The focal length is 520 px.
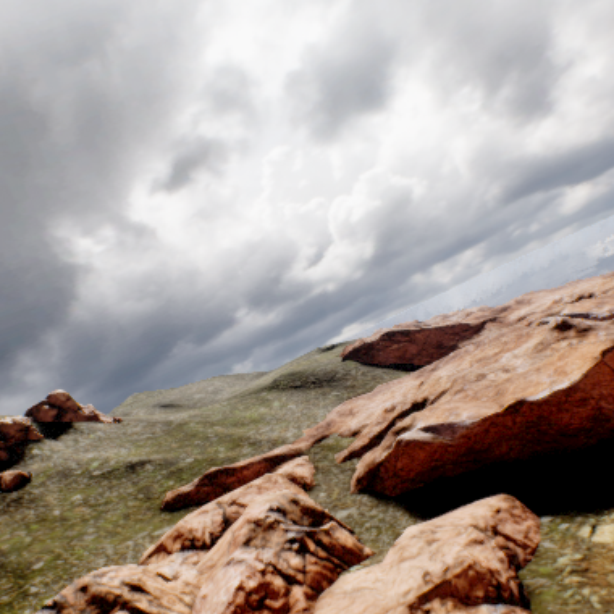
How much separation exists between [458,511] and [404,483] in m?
8.25

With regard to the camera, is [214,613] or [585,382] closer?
[214,613]

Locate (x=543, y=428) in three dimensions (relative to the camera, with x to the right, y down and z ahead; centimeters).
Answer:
(2172, 1166, 4805)

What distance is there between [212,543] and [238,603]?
542 inches

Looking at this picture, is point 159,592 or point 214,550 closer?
point 159,592

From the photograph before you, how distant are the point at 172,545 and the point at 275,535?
12426 mm

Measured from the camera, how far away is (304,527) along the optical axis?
126 feet

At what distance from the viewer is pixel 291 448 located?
6230 cm

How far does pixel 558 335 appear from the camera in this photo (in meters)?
65.8

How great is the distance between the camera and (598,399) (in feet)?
154

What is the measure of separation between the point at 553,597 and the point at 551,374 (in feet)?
77.7

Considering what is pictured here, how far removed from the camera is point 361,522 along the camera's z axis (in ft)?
149

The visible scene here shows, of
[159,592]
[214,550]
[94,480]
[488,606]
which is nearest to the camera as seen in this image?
[488,606]

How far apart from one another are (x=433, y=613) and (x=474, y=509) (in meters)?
11.6

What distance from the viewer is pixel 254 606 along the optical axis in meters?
31.4

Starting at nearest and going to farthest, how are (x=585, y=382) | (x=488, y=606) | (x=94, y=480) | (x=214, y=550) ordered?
(x=488, y=606)
(x=214, y=550)
(x=585, y=382)
(x=94, y=480)

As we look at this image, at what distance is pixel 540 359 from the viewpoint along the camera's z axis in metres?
58.8

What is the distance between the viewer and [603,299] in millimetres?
77120

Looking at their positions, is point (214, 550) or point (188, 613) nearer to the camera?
point (188, 613)

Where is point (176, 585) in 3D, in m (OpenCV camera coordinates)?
(-9.91, 21.43, 36.70)

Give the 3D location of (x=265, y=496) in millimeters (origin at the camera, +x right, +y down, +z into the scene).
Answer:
(-3667, 17030, 43827)

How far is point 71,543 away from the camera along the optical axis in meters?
49.3

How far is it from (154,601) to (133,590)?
5.45 feet
